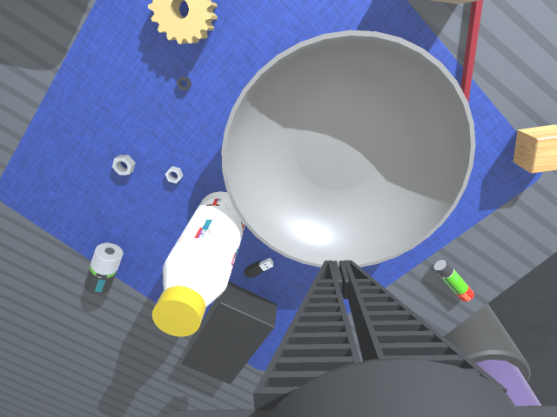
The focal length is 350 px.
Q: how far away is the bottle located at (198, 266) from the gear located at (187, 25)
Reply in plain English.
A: Looks like 6.6 inches.
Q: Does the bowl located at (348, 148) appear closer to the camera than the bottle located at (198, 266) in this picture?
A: no
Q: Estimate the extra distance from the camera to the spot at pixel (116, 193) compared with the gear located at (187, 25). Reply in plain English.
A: Estimated 3.4 inches.
